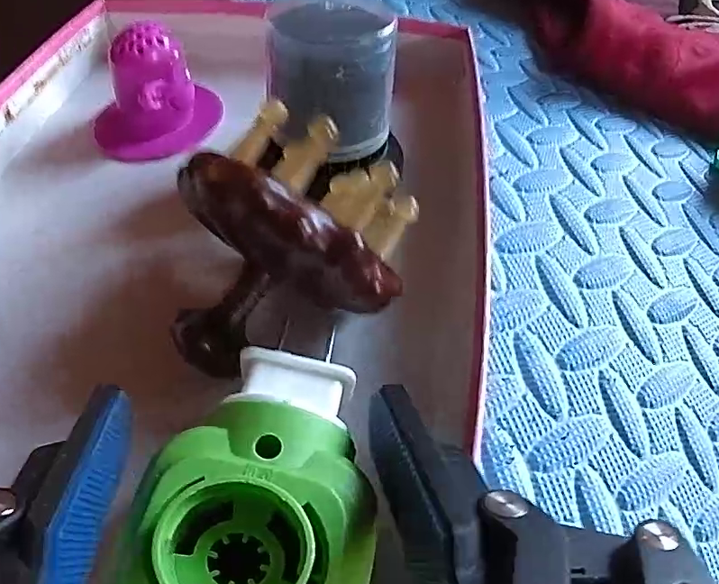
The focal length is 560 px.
am i right that the spot at [508, 529] is further from camera than the spot at [679, 260] -> no
am i right that the spot at [173, 558] is further from camera than the spot at [167, 58] -> no
am i right that the spot at [329, 65] is further from camera than the spot at [448, 177] -> no
Distance of the spot at [679, 260] relative to the spot at [173, 558]? Reply in plain English. -> Taking depth into account, the spot at [173, 558] and the spot at [679, 260] are 20.6 cm apart.
Give the depth of the spot at [414, 158] relative to the camera. Reply in plain English. -> In camera coordinates, the spot at [414, 158] has a depth of 20.9 cm.
How far would I have to move to get from the spot at [414, 158] to the spot at [448, 177] in a straight line? Reply in plain English. -> The distance separating the spot at [414, 158] and the spot at [448, 177] is roughly 1.7 cm.
